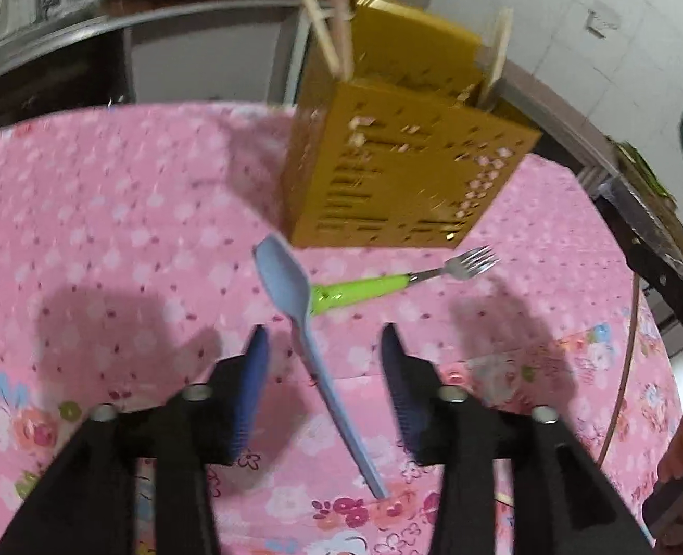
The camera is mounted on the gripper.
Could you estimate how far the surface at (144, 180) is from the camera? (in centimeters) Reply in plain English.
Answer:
The camera is separated from the surface at (144, 180) by 21.8cm.
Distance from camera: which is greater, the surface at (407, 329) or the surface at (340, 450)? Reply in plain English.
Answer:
Of the surface at (407, 329) and the surface at (340, 450), the one sitting further away is the surface at (407, 329).
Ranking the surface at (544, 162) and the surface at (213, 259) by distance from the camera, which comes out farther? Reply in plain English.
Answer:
When the surface at (544, 162) and the surface at (213, 259) are compared by camera distance, the farther is the surface at (544, 162).
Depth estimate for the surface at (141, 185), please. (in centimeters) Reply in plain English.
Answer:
The surface at (141, 185) appears at a camera distance of 21.5cm.
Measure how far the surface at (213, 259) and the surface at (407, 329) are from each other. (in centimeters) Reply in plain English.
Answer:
The actual distance between the surface at (213, 259) and the surface at (407, 329) is close to 14.0cm.
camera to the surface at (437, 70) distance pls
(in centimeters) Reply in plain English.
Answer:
The surface at (437, 70) lies at roughly 19.8cm from the camera.
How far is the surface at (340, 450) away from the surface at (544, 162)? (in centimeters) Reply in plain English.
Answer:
Measured in 3D, the distance from the surface at (340, 450) to the surface at (544, 162) is 56.9cm.
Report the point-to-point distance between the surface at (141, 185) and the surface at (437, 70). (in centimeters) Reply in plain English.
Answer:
The distance from the surface at (141, 185) to the surface at (437, 70) is 24.9cm.
